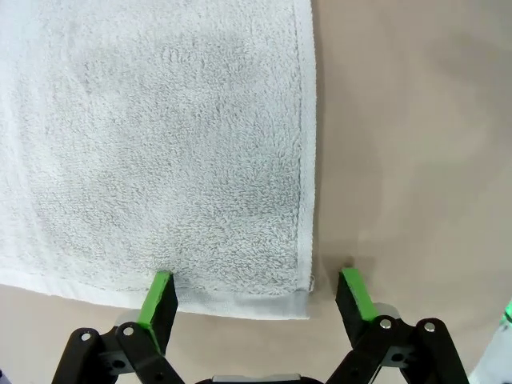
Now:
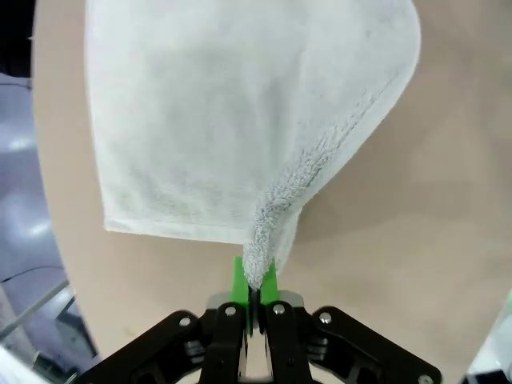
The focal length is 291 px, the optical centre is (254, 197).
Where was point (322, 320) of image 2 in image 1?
on the gripper
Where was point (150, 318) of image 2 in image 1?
[43, 374]
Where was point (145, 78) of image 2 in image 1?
out of view
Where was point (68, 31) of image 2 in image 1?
out of view
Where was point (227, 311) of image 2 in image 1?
on the gripper
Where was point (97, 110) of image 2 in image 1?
out of view
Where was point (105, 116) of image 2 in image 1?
out of view
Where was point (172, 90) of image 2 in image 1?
out of view
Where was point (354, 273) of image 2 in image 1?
[229, 350]
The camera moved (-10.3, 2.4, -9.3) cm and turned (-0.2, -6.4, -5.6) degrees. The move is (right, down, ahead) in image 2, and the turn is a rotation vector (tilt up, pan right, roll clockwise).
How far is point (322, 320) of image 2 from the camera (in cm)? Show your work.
Same point in image 1: it moves with the camera, so can't triangulate
Depth ≈ 9.9 cm
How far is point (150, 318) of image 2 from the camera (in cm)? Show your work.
Same point in image 1: (43, 374)
Lens distortion: too large to triangulate
Depth ≈ 35.0 cm
